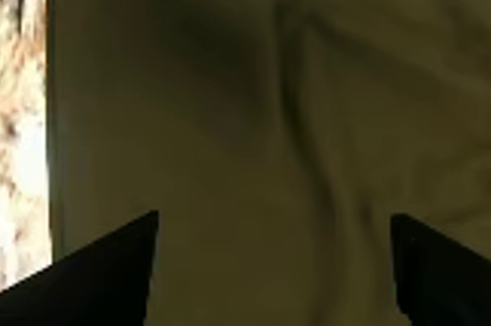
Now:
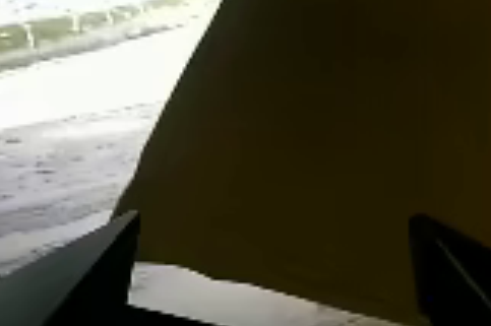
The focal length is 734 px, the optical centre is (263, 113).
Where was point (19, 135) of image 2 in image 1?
out of view
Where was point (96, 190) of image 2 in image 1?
out of view
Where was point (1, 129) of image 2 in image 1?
out of view
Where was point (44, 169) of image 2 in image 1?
out of view
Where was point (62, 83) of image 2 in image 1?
out of view
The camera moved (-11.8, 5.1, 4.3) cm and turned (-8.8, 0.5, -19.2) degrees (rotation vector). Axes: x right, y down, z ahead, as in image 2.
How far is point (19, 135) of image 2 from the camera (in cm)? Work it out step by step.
Same point in image 1: out of view, so can't triangulate
Estimated depth ≈ 32.2 cm
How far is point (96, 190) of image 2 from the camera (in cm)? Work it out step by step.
Same point in image 1: out of view, so can't triangulate
Estimated depth ≈ 34.4 cm
